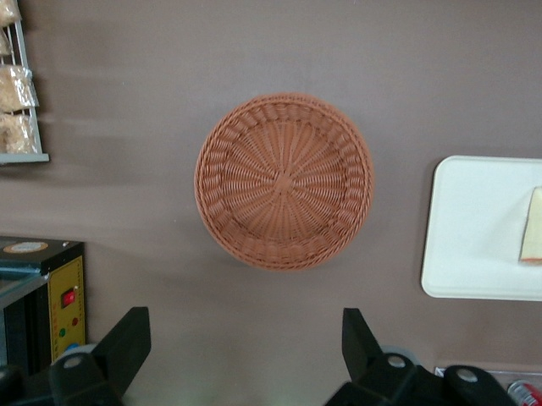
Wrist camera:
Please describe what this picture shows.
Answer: A round woven basket lies on a grey-brown surface between a white tray holding a pale item on the right and a black and yellow machine and a rack of wrapped items on the left, with dark gripper fingers at the bottom edge.
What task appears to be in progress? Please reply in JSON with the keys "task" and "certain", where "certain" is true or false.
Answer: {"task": "possibly handling food items around a woven basket and a white tray", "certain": false}
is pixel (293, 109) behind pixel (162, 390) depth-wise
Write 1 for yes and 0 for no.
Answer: 0
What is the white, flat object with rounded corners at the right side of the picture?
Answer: It is a white tray.
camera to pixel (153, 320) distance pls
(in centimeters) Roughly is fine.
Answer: 64 cm
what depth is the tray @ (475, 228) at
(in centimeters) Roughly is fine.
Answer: 60 cm
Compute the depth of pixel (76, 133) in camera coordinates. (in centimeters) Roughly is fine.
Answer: 58 cm
